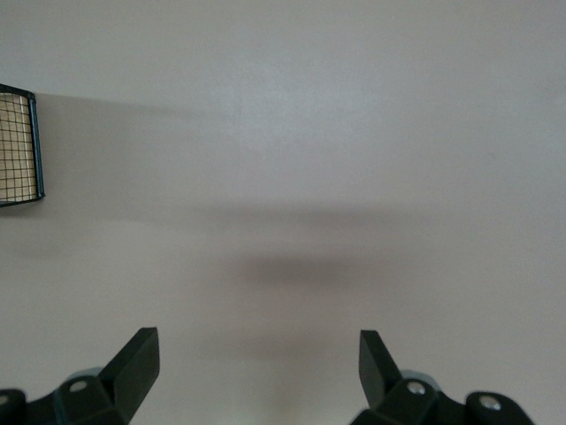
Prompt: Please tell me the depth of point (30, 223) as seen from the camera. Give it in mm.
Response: I'd estimate 532 millimeters.

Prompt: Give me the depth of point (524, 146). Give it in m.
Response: I'd estimate 0.496 meters.

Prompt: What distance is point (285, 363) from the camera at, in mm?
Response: Roughly 565 millimeters from the viewpoint.

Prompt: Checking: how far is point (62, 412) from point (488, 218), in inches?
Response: 22.2 inches

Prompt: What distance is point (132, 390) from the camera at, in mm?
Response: About 124 millimeters.

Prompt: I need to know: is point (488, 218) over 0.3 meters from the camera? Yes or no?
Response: yes

